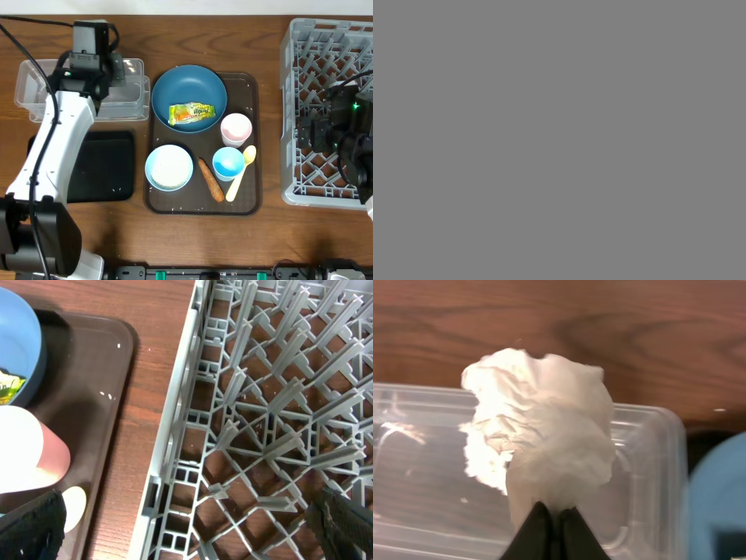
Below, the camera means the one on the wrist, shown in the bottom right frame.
From point (720, 383) to the crumpled white tissue at (537, 420) it is 0.298 m.
The estimated depth of the crumpled white tissue at (537, 420) from the camera is 0.088 m.
Between point (576, 550) and point (517, 396), the one more in the foreground is point (576, 550).
Point (735, 552) appears at a camera distance of 0.259 m.
Out of point (435, 457) and point (465, 332), the one further from the camera is point (465, 332).
In this image, the depth of point (676, 329) is roughly 0.333 m.
As the crow flies, point (435, 457) to point (735, 552) is 0.324 m.
